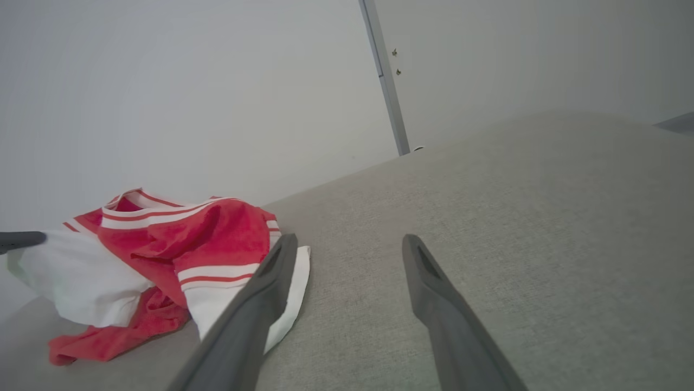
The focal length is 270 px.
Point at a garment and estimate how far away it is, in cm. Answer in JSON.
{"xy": [68, 267], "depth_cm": 20.7}
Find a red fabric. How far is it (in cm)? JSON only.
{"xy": [160, 316], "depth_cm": 23.6}
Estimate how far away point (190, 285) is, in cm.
19.3
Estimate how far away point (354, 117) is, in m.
0.55
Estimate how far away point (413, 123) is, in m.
0.61
